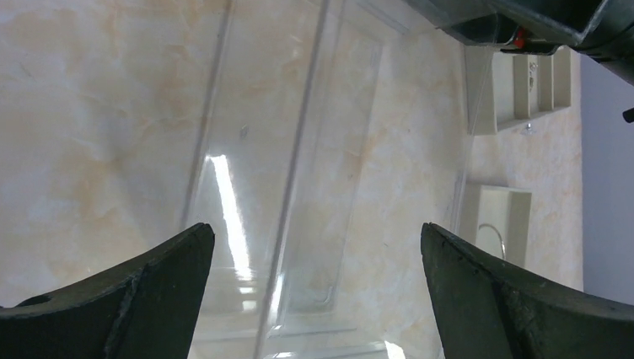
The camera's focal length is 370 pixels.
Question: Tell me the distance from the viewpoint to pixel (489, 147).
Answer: The camera is 44.6 cm from pixel (489, 147).

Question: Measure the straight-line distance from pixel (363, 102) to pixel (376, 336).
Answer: About 21.6 cm apart.

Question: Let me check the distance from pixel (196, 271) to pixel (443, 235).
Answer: I get 8.7 cm.

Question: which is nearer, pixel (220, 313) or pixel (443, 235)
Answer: The nearer one is pixel (443, 235).

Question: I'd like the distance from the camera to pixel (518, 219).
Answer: Roughly 49.9 cm.

